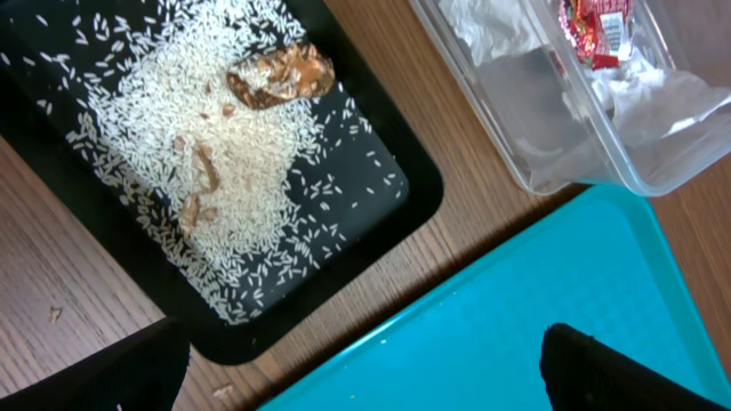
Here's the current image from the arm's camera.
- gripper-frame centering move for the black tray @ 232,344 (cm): left by 8.8, down by 11.5
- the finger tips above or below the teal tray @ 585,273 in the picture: below
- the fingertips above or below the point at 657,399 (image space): above
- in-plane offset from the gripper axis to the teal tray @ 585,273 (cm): right by 18.9, down by 11.9
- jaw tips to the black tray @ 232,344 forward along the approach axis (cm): 10.6
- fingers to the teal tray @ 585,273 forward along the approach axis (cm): 19.0
